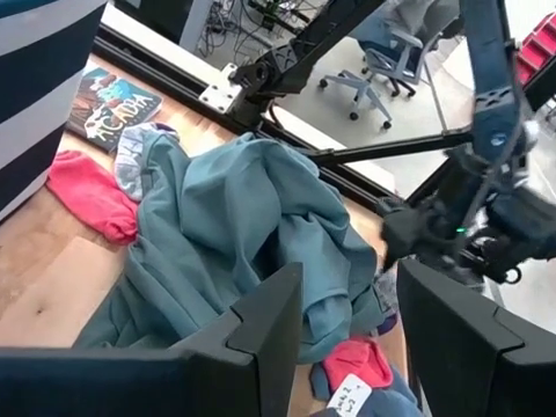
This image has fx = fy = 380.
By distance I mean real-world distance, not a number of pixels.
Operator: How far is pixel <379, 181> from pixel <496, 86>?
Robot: Somewhere around 39.9 centimetres.
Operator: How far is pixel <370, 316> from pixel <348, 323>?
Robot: Somewhere around 12.1 centimetres.
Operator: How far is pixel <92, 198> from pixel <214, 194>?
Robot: Somewhere around 15.8 centimetres.
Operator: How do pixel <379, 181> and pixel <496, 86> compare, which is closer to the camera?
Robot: Closer: pixel <496, 86>
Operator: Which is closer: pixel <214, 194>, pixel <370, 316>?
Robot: Looks like pixel <214, 194>.
